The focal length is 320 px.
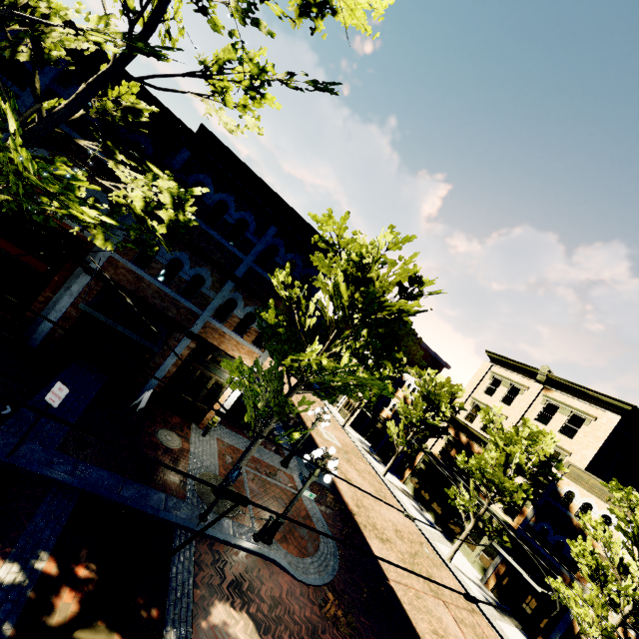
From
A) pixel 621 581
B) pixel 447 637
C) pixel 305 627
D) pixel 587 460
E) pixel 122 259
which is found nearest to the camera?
pixel 305 627

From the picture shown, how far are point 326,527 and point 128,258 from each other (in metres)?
13.6

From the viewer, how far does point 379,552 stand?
601 inches

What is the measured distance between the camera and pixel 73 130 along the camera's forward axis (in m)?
10.8

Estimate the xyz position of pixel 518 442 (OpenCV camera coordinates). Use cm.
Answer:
(1208, 748, 1938)

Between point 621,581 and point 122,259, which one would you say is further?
point 621,581

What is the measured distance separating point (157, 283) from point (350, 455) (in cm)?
2153

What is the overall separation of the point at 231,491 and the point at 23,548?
6.57 m

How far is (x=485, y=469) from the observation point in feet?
65.1

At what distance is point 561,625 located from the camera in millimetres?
17078

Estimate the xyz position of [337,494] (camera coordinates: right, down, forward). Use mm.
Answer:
(1037, 9838, 17938)

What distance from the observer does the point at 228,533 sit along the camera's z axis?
953 centimetres

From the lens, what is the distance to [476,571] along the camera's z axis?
2177cm

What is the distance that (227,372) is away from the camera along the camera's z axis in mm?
13773

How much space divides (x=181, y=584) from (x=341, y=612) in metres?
5.71

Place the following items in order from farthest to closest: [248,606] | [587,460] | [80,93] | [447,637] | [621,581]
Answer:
[587,460] → [621,581] → [447,637] → [248,606] → [80,93]

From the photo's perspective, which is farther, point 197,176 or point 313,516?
point 313,516

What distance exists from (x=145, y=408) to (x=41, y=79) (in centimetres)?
1145

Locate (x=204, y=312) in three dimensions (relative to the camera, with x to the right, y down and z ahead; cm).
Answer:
(-457, -30, 1266)

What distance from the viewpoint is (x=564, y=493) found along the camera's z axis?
66.6ft

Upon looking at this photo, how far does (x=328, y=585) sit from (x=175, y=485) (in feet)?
20.4

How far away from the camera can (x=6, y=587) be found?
5.32 meters

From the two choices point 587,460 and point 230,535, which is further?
point 587,460
